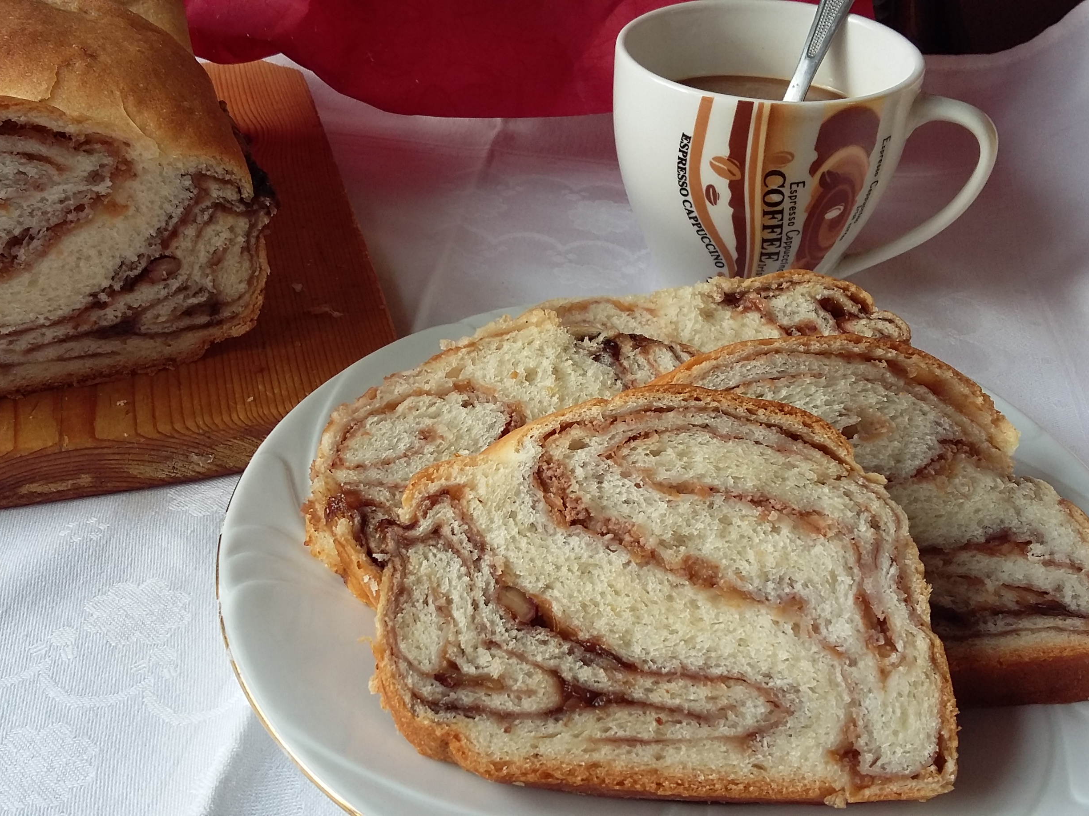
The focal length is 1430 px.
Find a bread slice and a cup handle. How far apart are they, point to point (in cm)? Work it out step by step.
Bread slice: pixel (535, 390), depth ≈ 28.7 cm
Cup handle: pixel (961, 198), depth ≈ 35.8 cm
Offset across the image ≈ 11.9 cm
Depth offset = 35.8 - 28.7 = 7.1 cm
Distance = sqrt(offset across the image^2 + depth offset^2) = sqrt(11.9^2 + 7.1^2) = 13.9 cm
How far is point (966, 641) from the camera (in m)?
0.246
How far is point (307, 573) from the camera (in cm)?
26.2
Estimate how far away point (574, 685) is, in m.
0.237
